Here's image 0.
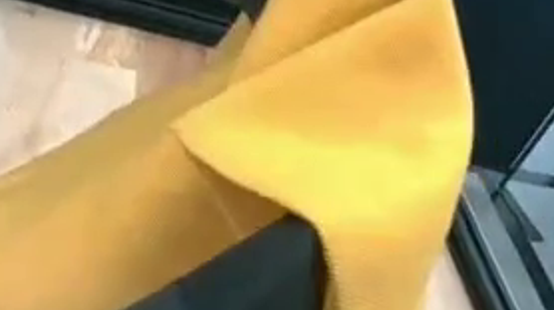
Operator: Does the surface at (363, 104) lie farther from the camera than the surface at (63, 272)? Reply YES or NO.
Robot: NO
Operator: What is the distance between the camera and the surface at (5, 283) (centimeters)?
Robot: roughly 16.3 cm
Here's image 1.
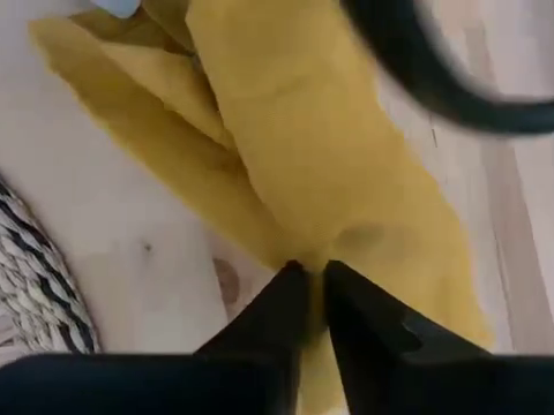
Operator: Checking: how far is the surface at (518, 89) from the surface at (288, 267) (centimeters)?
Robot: roughly 19.2 cm
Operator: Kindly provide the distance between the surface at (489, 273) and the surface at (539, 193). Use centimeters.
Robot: roughly 5.5 cm
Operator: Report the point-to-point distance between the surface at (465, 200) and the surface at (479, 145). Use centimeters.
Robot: roughly 3.2 cm
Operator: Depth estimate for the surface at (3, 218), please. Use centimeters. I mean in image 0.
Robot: roughly 17.3 cm
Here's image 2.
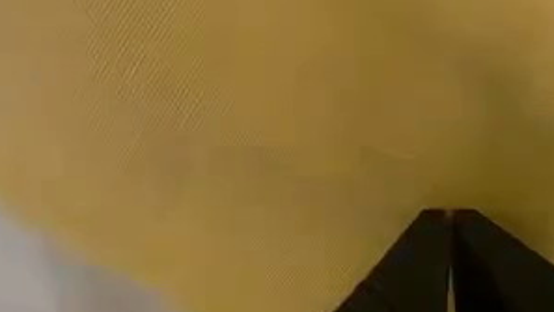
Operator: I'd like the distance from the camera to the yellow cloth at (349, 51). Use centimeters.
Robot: roughly 12.5 cm
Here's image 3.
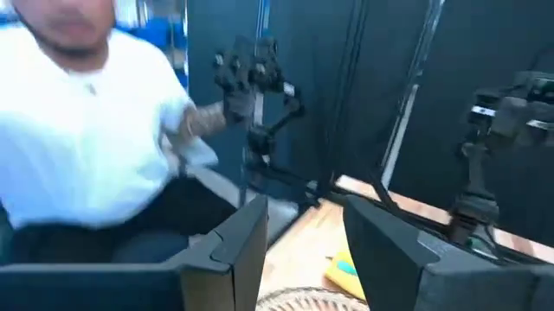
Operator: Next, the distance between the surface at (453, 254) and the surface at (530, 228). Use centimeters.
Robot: roughly 163.9 cm
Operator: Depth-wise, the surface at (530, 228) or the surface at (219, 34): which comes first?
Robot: the surface at (530, 228)
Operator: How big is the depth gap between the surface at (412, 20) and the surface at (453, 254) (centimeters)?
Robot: roughly 117.7 cm
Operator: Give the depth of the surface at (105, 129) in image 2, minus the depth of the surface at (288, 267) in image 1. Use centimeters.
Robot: 3.8 cm
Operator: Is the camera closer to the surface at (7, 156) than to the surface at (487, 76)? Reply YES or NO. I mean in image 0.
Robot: YES
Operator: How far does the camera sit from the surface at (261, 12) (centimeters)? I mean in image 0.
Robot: roughly 15.1 cm
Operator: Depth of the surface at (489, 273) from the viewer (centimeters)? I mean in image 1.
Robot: roughly 20.4 cm
